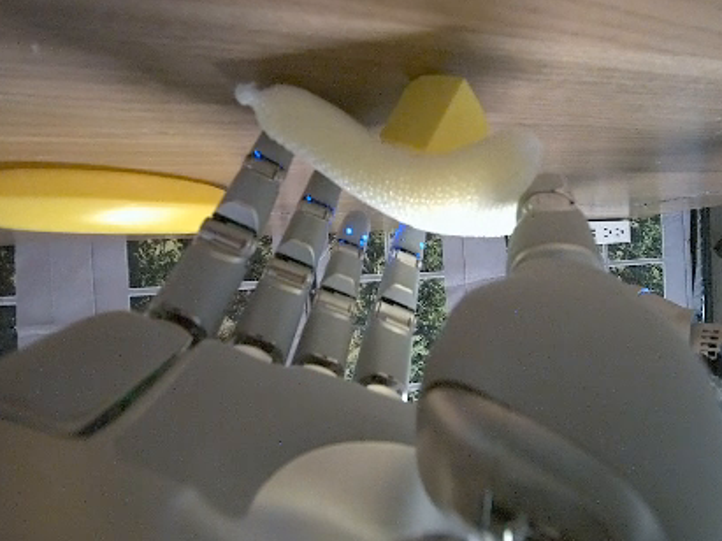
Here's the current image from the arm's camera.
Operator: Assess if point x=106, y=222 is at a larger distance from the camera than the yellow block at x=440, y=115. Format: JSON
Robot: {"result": true}
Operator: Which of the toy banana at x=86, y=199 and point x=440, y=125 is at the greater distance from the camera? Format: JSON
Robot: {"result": "toy banana at x=86, y=199"}
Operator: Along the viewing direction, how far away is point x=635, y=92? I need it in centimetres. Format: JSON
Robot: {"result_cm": 17.1}
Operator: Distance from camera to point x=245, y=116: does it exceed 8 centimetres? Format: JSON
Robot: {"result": true}
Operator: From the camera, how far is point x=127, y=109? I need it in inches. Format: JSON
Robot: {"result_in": 6.4}
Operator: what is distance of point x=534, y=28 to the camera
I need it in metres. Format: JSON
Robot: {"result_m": 0.120}
